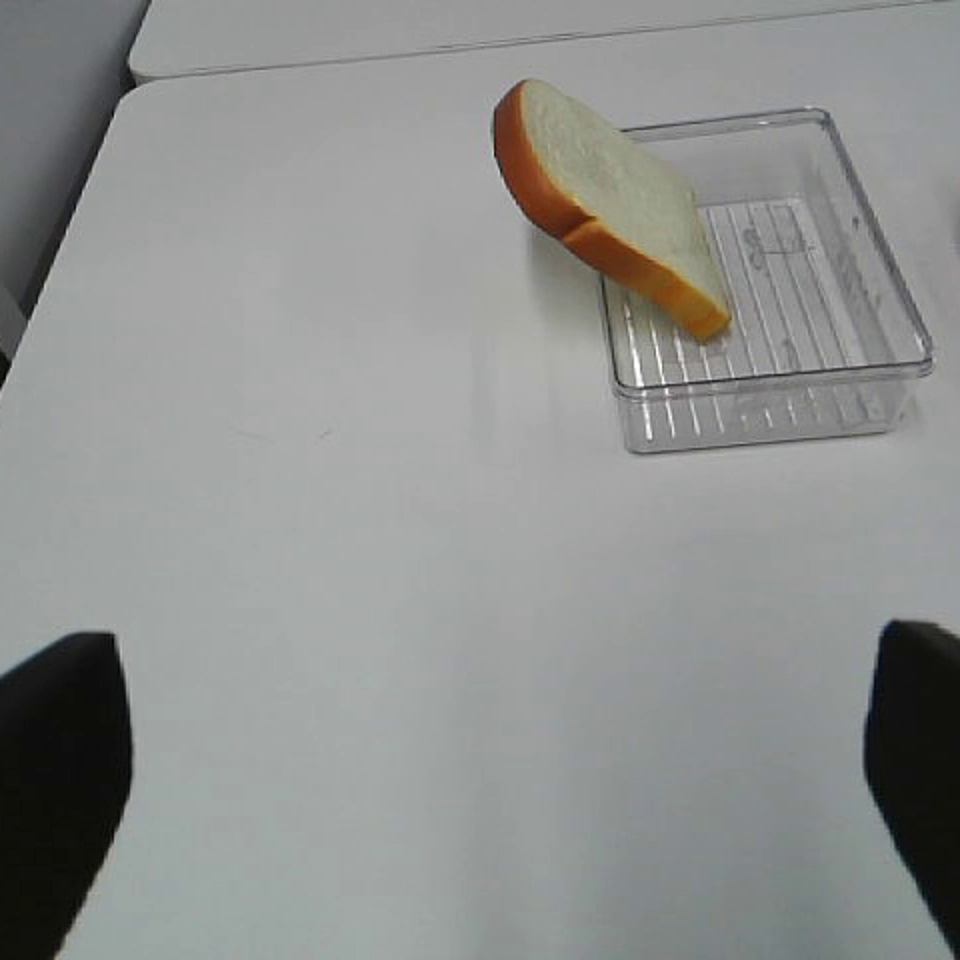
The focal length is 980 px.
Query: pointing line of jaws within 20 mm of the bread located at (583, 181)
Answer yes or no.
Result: No
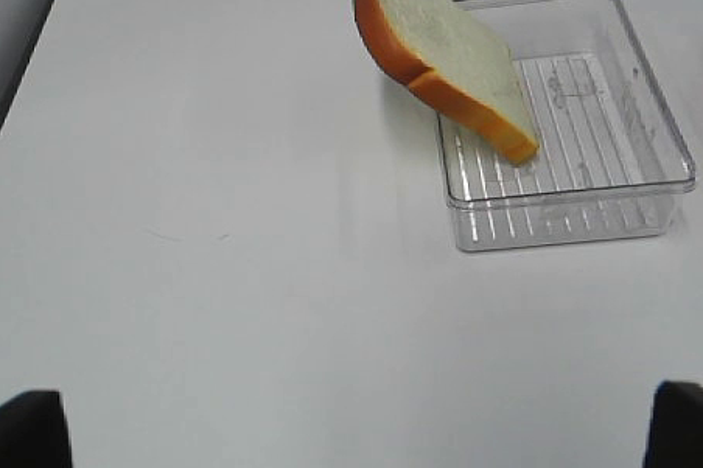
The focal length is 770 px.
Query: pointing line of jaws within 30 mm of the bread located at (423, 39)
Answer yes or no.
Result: No
